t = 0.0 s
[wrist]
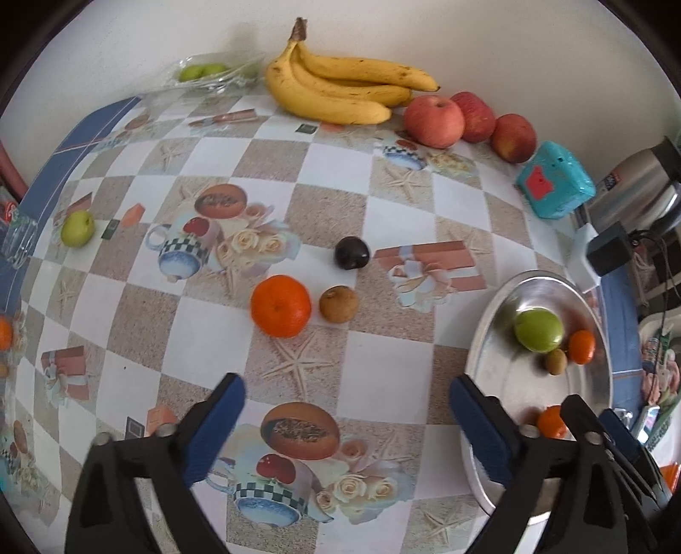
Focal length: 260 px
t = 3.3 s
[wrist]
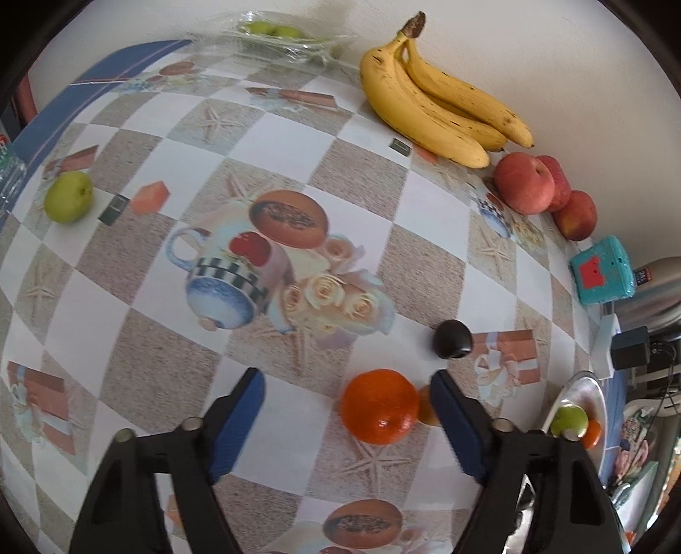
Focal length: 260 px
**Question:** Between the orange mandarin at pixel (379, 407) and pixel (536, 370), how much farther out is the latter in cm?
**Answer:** 7.7cm

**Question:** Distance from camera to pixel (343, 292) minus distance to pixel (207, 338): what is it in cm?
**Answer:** 2.9cm

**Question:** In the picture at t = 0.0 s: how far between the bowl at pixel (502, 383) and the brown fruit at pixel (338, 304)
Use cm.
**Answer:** 15.6cm

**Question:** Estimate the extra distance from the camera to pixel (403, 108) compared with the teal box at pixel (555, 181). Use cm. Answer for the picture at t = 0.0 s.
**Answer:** 7.4cm

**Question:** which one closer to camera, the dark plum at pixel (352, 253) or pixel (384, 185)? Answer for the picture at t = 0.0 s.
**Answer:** the dark plum at pixel (352, 253)

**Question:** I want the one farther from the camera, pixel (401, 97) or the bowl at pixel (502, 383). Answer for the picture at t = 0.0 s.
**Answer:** pixel (401, 97)

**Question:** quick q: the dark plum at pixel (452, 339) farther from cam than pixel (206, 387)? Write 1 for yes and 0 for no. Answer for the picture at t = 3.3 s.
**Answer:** 1

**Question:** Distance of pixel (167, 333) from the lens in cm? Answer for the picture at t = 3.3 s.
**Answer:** 12.0cm

